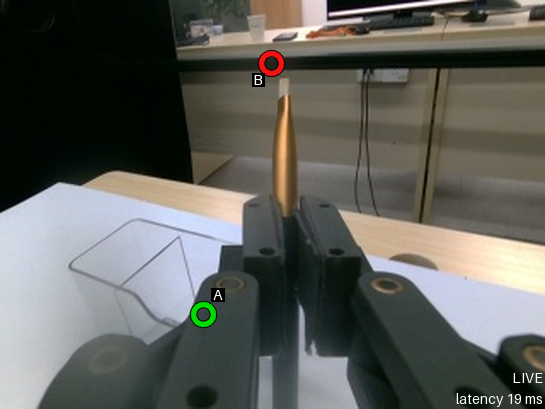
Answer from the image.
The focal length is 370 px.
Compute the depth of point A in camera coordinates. approx. 6.2 cm
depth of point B approx. 107.4 cm
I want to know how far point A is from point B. approx. 109.8 cm
